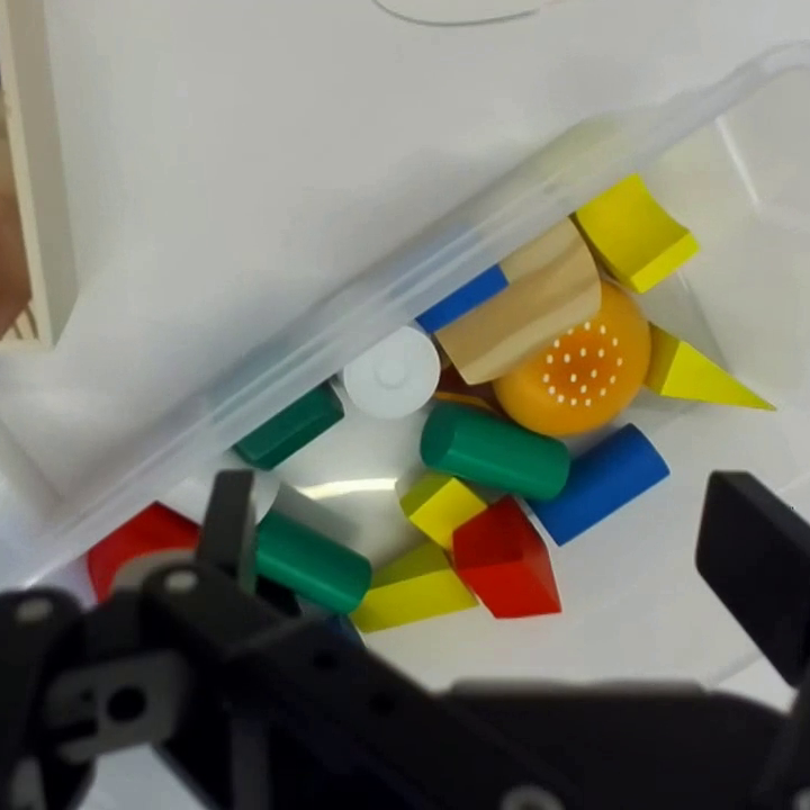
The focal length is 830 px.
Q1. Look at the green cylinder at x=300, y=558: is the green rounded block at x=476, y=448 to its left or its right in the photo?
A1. right

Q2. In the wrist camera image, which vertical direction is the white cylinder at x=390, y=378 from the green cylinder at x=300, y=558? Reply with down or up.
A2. up

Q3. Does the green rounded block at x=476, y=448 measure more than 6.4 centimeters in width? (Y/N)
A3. N

